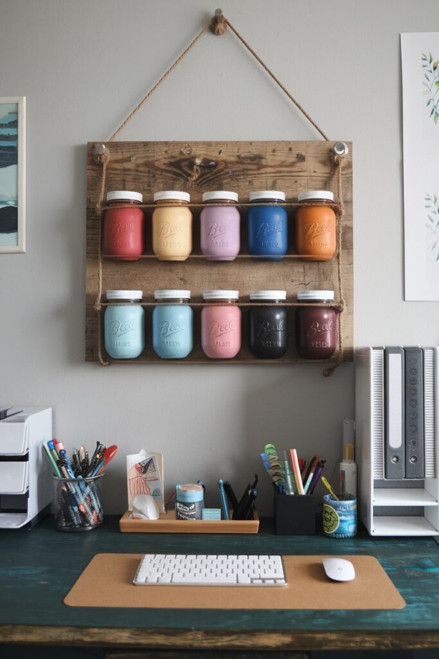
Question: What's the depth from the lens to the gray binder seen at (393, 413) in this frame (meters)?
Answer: 1.91m.

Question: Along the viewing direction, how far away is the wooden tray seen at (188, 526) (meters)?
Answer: 1.95m.

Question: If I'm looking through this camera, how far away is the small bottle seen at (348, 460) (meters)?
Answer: 2.03m.

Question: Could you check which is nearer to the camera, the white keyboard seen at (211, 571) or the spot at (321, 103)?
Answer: The white keyboard seen at (211, 571).

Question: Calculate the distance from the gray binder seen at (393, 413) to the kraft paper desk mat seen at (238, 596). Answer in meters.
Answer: 0.52m.

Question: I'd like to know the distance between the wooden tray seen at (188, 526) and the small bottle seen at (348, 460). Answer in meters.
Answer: 0.39m.

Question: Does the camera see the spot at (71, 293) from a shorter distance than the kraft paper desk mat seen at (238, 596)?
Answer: No.

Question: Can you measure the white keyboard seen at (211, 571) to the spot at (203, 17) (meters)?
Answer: 1.24m.

